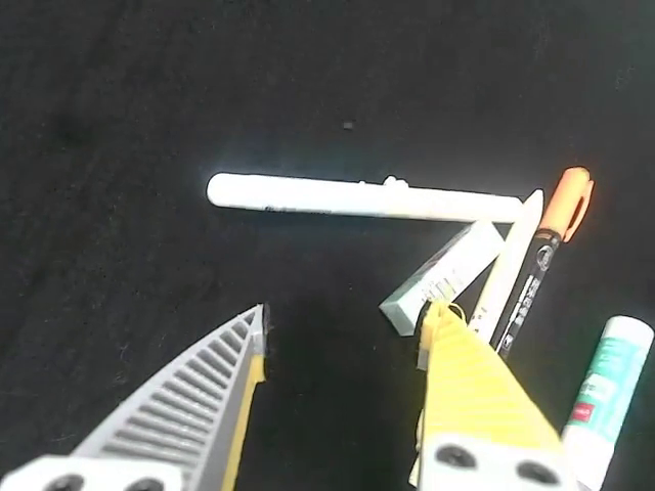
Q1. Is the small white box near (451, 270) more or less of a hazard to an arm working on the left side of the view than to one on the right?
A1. less

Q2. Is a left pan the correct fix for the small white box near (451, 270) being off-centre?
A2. no

